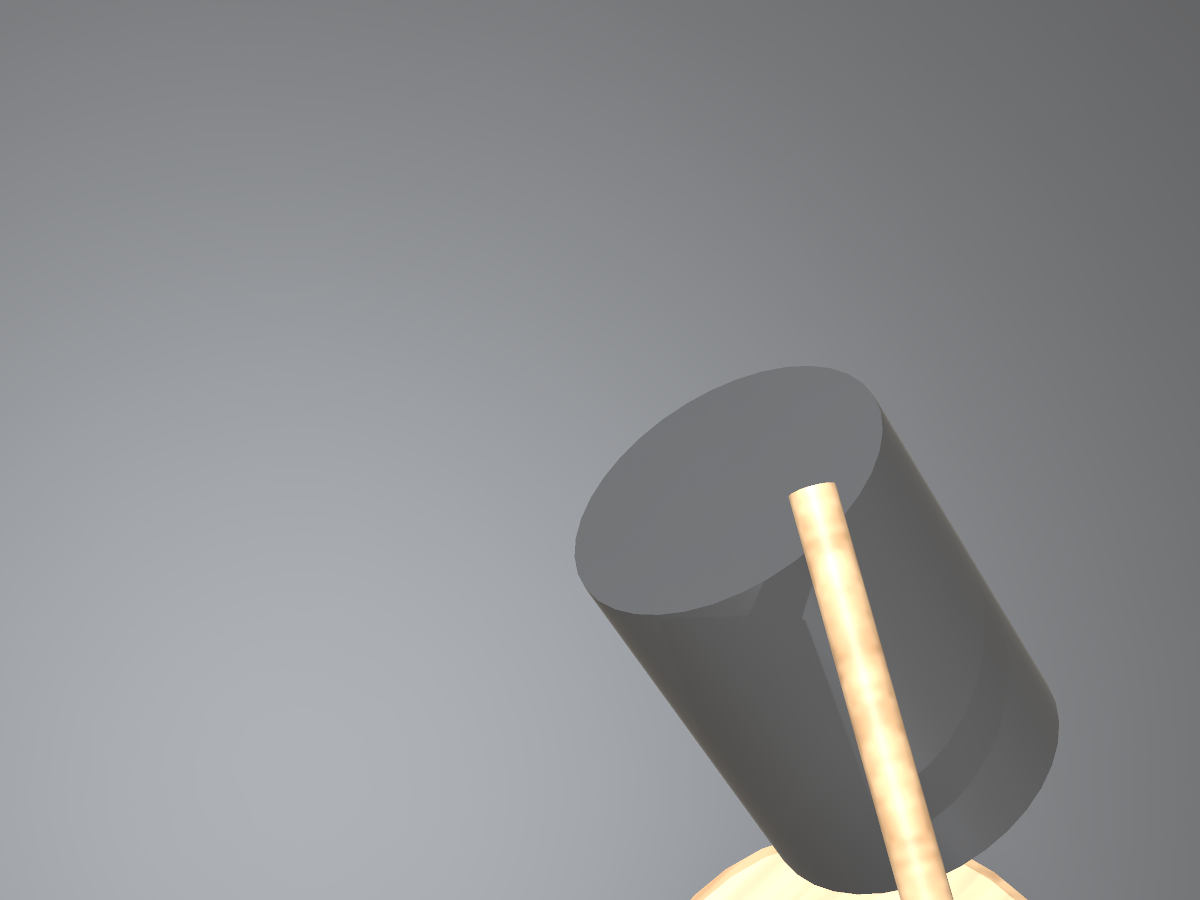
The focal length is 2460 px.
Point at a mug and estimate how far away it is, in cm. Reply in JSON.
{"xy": [760, 634], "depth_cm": 51.1}
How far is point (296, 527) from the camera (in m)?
0.750
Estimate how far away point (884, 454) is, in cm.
51.7
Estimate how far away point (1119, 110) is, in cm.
78.7
